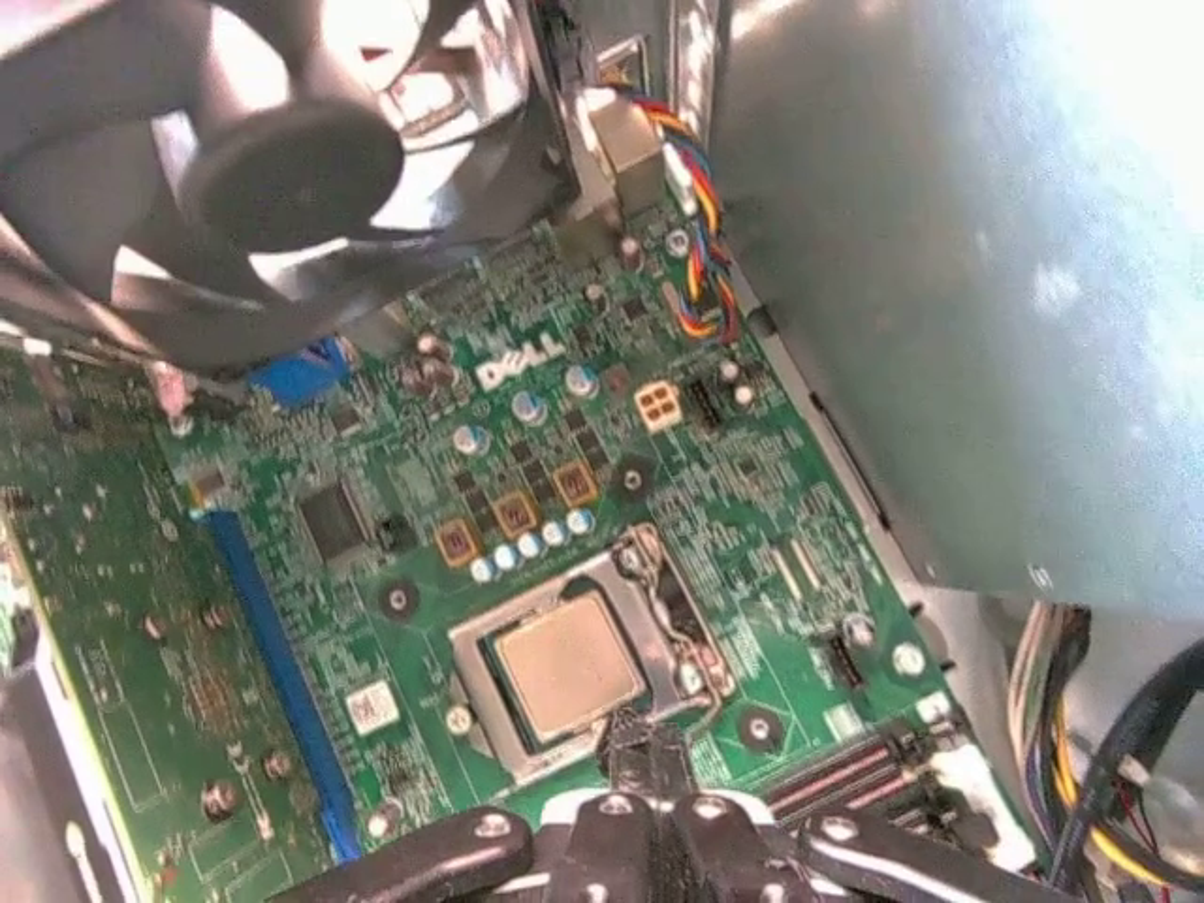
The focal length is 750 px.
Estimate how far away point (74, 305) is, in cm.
13.0
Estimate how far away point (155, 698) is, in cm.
16.3
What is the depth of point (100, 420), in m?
0.191
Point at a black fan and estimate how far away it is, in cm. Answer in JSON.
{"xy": [294, 174], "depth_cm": 12.1}
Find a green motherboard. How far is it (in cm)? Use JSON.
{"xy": [554, 516], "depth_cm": 21.4}
